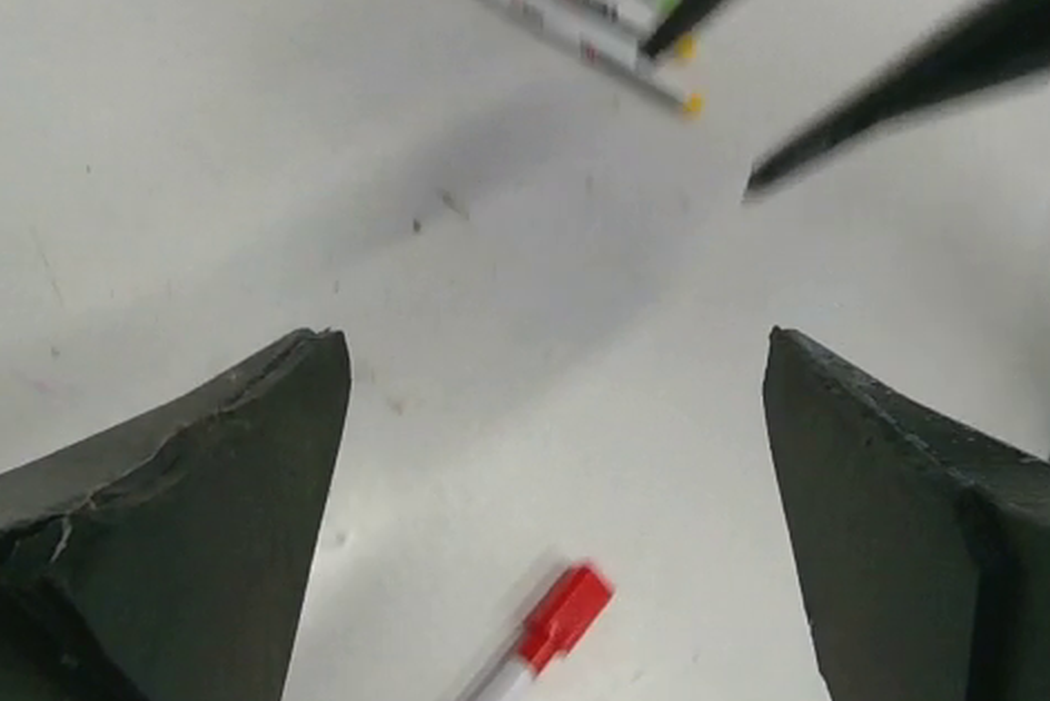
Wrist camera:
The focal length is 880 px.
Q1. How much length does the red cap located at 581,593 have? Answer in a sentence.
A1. Judging from the image, the red cap located at 581,593 is about 3.2 centimetres long.

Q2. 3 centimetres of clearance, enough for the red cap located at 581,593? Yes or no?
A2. yes

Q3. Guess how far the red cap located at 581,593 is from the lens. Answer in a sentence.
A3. The camera's distance to the red cap located at 581,593 comes out to 25.3 centimetres.

